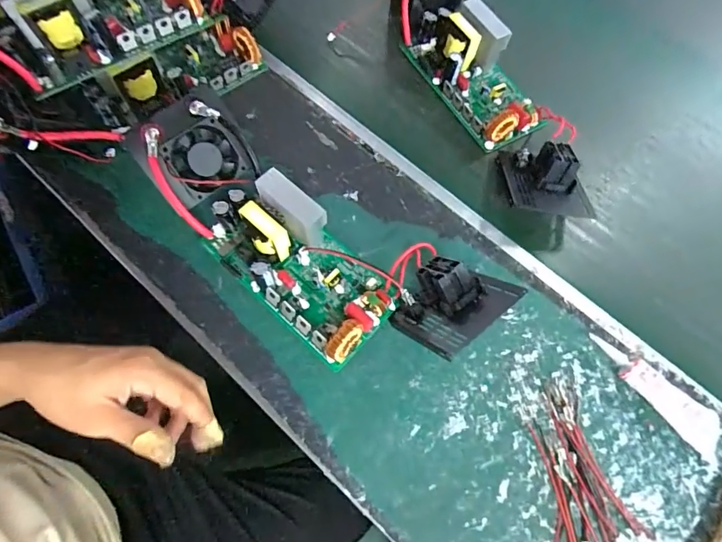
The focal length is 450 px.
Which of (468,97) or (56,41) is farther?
(468,97)

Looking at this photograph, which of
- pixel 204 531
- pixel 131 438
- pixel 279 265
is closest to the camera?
pixel 131 438

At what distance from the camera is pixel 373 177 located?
1.636ft

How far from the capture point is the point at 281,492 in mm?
561

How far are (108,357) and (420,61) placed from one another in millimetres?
481

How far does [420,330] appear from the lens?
386 mm

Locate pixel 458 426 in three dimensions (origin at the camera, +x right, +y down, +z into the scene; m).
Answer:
(0.085, 0.136, 0.391)

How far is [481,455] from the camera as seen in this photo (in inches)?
15.11

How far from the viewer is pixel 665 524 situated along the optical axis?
14.55 inches

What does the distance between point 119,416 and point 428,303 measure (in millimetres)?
265

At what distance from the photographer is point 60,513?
0.382 meters

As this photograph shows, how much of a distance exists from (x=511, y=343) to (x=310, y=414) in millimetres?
197

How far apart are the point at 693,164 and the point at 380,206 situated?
1.430m

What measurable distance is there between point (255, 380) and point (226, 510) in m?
0.224

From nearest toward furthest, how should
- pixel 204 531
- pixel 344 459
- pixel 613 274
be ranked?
pixel 344 459 → pixel 204 531 → pixel 613 274

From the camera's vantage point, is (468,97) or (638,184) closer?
(468,97)

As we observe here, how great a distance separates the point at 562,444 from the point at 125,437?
352 mm

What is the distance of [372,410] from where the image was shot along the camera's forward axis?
0.396m

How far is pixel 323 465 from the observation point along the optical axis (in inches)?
14.81

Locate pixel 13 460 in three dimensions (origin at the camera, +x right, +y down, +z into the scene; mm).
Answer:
(-305, 166, 393)

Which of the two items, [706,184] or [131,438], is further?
[706,184]

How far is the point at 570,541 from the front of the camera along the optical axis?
1.181 ft

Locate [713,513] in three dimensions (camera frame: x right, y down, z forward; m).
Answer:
(0.296, 0.203, 0.376)
